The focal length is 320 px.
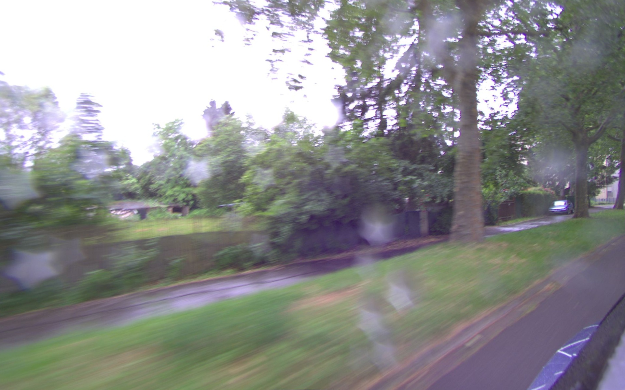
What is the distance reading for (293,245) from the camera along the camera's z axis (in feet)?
41.0

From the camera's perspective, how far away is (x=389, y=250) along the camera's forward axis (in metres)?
13.4

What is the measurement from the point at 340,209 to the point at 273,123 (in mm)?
12528

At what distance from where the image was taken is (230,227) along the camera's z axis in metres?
11.1

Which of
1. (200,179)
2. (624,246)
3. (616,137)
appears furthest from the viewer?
(616,137)

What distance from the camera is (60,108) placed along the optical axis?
945 cm

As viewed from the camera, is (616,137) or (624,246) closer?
(624,246)

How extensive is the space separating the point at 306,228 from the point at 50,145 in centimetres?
864

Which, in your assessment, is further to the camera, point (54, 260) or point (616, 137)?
point (616, 137)

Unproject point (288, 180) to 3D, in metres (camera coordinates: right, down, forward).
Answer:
(-0.94, -0.48, 15.10)

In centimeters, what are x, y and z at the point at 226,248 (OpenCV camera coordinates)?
(-276, 186, 1095)

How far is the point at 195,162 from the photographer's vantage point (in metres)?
24.1

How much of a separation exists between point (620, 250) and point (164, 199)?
48.2m

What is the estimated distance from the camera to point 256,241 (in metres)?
11.9

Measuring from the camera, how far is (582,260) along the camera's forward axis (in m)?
6.92

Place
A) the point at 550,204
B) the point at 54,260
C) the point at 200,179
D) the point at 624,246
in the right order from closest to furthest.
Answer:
1. the point at 54,260
2. the point at 624,246
3. the point at 200,179
4. the point at 550,204

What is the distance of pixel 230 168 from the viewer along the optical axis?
26499 millimetres

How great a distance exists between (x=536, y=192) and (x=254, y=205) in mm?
28724

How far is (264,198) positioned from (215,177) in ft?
31.1

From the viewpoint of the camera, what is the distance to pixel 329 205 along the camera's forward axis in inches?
498

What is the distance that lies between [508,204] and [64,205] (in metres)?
30.7

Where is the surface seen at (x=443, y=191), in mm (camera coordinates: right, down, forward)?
(7292, 34, 17405)

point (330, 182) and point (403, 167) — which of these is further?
point (403, 167)
